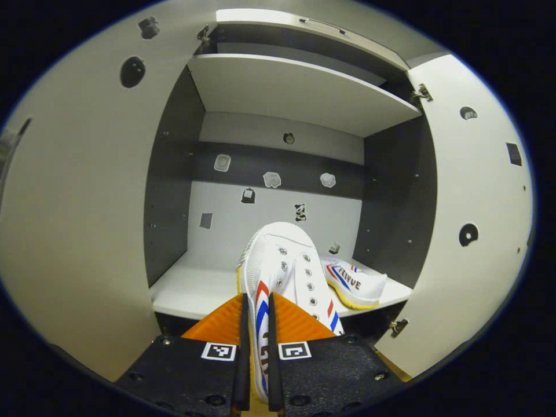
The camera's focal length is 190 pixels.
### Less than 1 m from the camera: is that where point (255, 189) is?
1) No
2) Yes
2) Yes

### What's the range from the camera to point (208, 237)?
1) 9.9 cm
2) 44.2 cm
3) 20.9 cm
2) 44.2 cm

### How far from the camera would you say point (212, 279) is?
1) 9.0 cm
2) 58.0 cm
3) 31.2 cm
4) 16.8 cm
3) 31.2 cm

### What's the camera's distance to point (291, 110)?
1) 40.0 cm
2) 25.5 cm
1) 40.0 cm

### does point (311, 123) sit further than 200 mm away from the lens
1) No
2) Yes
2) Yes

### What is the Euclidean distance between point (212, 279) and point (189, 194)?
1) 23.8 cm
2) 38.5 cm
1) 23.8 cm

